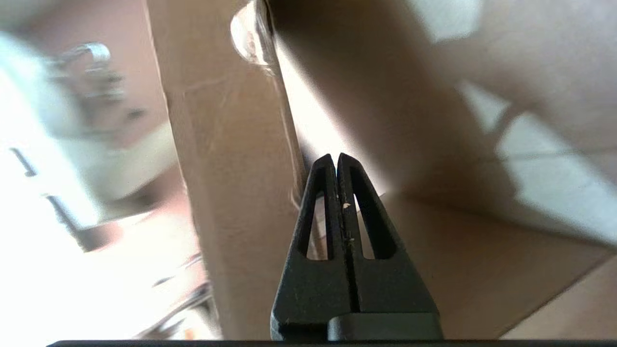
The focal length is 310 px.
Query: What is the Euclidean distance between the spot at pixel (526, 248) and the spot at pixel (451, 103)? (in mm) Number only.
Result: 89
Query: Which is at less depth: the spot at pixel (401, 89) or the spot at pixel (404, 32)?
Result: spot at pixel (404, 32)
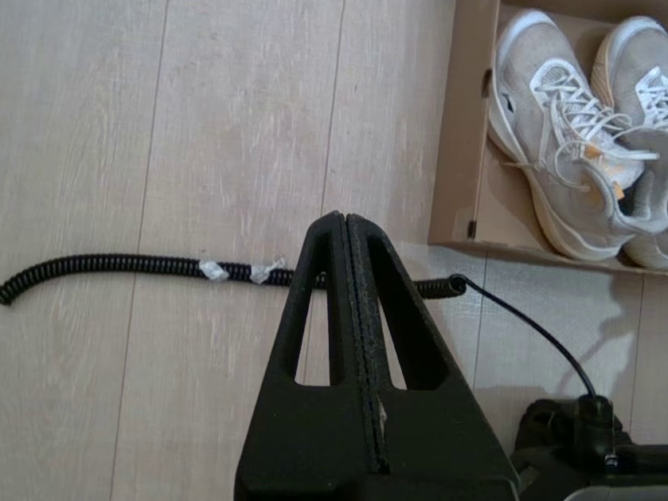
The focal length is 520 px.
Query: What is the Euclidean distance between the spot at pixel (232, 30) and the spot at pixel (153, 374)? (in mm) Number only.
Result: 418
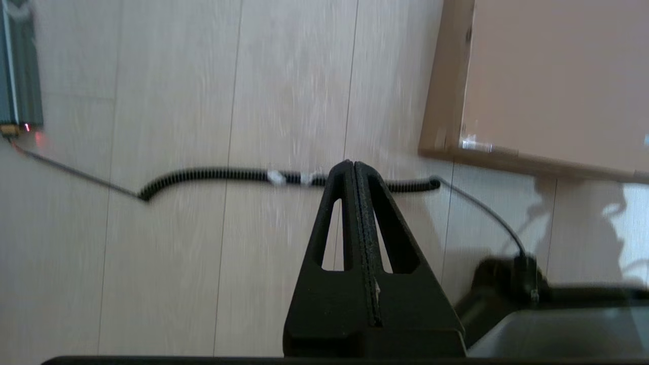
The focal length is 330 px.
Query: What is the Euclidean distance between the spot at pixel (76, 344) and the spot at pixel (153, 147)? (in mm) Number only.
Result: 393
